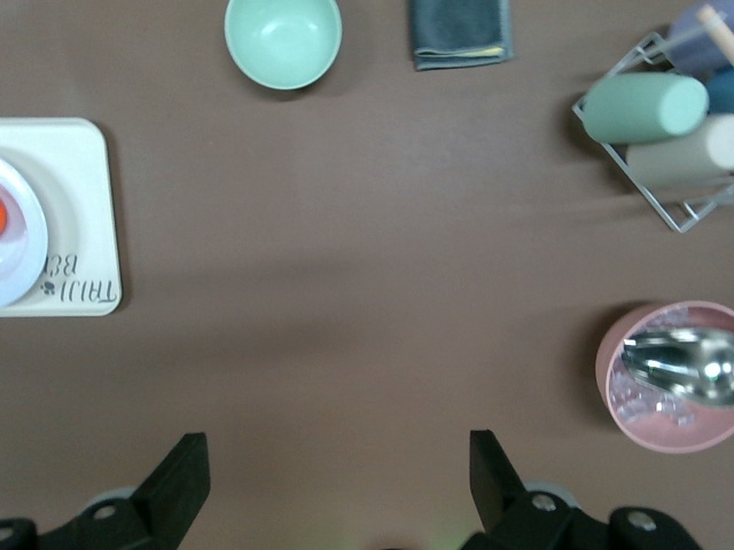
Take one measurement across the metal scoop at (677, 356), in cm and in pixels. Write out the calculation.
Actual size ≈ 8.9 cm
Edge pixels: (677, 329), (677, 394)
Apparent size = 394 - 329 = 65 px
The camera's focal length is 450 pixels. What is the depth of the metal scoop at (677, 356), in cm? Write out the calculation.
Distance from the camera = focal length × actual size / apparent size = 450 × 8.9 / 65 = 61.6 cm
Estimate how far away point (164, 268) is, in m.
0.617
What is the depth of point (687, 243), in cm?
60.6
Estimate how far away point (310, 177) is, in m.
0.594
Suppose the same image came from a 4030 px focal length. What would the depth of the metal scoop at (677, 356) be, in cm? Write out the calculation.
Distance from the camera = focal length × actual size / apparent size = 4030 × 8.9 / 65 = 551.8 cm
